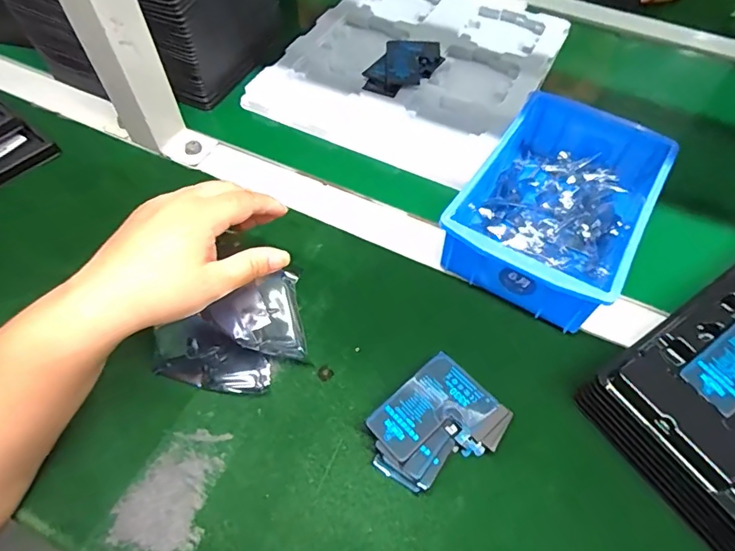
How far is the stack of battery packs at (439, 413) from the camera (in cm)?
32.2
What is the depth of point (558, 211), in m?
0.372
